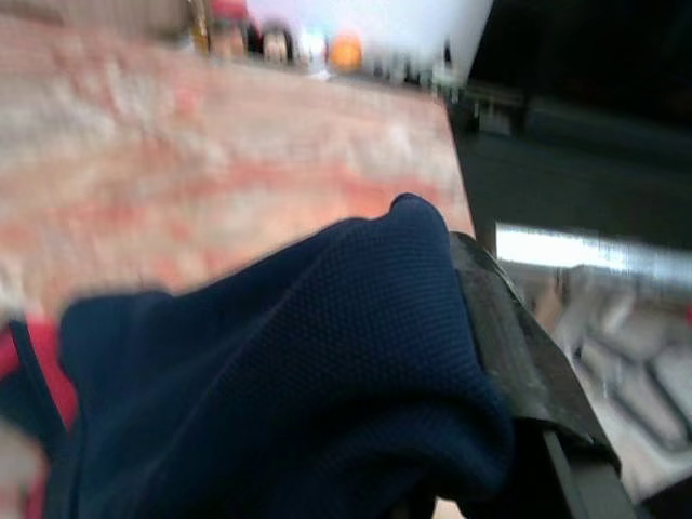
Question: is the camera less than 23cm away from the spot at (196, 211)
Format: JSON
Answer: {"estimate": false}

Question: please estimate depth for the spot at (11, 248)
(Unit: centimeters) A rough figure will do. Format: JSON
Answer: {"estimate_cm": 31}

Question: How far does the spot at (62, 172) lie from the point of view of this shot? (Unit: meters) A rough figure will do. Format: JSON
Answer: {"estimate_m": 0.41}

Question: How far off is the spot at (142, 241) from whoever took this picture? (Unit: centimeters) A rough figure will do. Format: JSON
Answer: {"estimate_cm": 34}

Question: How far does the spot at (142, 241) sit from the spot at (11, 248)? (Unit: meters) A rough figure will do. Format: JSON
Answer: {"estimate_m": 0.09}

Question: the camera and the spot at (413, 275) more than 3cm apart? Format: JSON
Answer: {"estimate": true}

